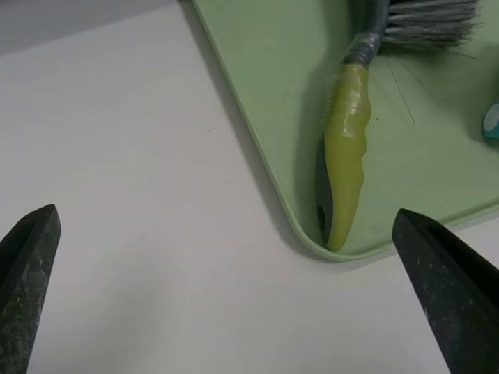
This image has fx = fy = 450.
the green handle near (344, 143) span across ... 2.6 centimetres
length estimate for the green handle near (344, 143) ... 11.7 centimetres
estimated depth of the green handle near (344, 143) ... 26.6 centimetres
the green handle near (344, 143) distance from the brush near (421, 11) ... 10.8 centimetres
